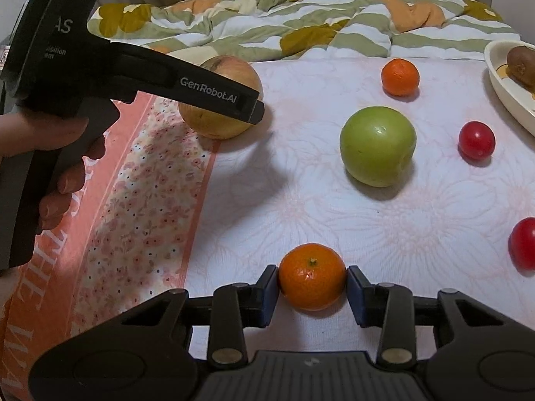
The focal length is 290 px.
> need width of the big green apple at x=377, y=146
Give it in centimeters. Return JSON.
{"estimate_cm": 4.8}
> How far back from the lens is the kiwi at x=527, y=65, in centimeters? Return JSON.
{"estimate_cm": 22.4}
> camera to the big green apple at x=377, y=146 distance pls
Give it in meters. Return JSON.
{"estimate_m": 0.167}
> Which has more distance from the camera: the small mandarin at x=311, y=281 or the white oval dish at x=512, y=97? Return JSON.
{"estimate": "white oval dish"}
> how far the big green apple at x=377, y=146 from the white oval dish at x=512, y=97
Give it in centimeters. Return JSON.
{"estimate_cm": 15.3}
